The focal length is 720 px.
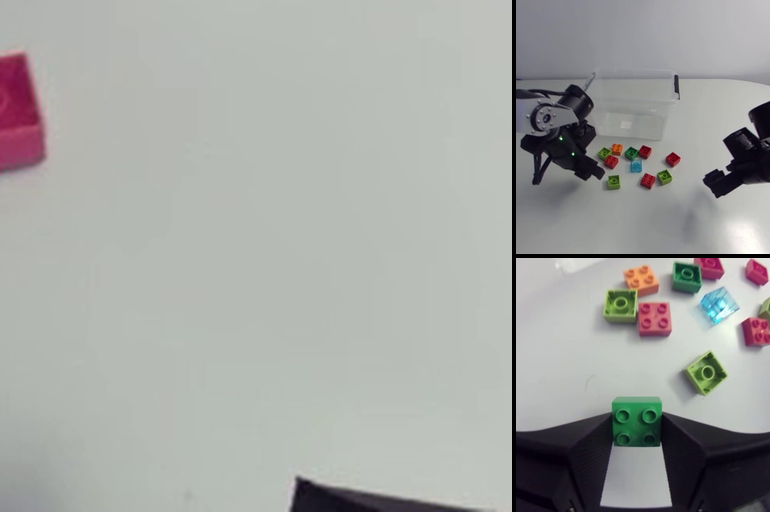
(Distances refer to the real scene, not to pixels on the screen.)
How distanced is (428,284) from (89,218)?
11.4 cm

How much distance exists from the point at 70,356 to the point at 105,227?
0.142ft

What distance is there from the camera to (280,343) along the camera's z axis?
0.709 ft

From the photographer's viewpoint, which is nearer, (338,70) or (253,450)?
(253,450)

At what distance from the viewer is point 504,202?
264mm

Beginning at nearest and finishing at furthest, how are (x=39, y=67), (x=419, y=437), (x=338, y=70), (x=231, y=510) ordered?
(x=231, y=510) → (x=419, y=437) → (x=39, y=67) → (x=338, y=70)

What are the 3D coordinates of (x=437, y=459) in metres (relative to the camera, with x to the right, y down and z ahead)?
(0.059, 0.061, 0.213)

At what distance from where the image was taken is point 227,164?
9.44 inches

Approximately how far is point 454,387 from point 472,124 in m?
0.111

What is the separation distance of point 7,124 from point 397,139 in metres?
0.140

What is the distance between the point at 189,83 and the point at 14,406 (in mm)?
130

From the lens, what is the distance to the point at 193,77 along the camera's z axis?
25.3 centimetres

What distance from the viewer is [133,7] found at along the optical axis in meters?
0.263

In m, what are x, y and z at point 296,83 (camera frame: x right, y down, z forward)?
(0.017, -0.064, 0.263)

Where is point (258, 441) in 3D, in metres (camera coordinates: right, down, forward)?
(0.002, 0.053, 0.201)

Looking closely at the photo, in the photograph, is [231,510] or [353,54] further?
[353,54]

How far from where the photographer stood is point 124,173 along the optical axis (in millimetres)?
229

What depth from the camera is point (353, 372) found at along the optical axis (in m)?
0.218

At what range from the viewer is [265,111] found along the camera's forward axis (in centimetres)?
25.4

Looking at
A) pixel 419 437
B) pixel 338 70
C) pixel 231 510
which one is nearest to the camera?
pixel 231 510

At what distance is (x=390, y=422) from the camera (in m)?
0.214

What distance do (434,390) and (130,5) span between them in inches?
7.03
